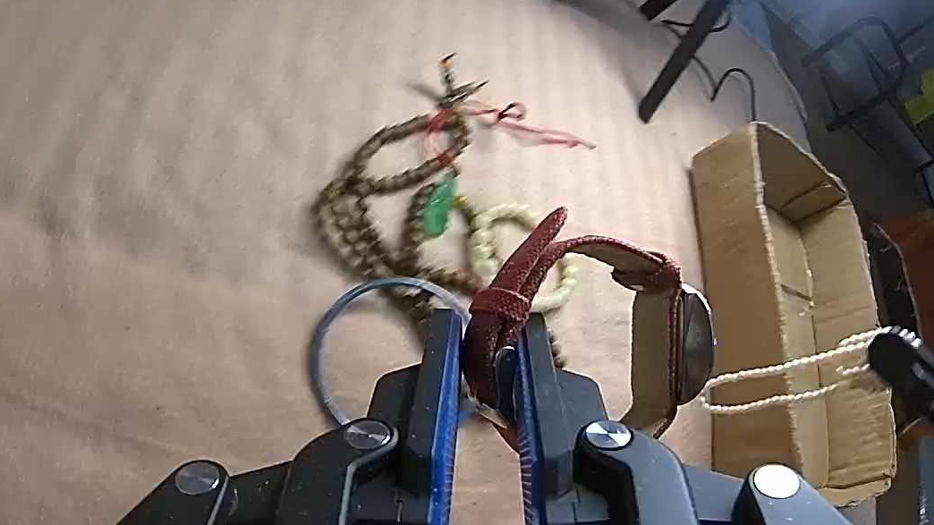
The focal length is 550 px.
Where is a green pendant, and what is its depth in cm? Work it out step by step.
Location: (438, 207)
Endpoints: (429, 238), (448, 172)
Size in pixels = sqrt((448 - 429)**2 + (238 - 172)**2) = 69 px
Actual size ~ 3.2 cm
Depth = focal length * actual size / size in pixels = 550 * 3.2 / 69 = 25.5 cm
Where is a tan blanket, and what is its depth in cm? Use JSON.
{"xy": [71, 77], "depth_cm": 18.5}
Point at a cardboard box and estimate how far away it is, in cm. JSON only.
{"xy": [772, 316], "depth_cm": 27.2}
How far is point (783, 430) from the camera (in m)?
0.239
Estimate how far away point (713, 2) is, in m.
0.350
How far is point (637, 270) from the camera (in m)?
0.130
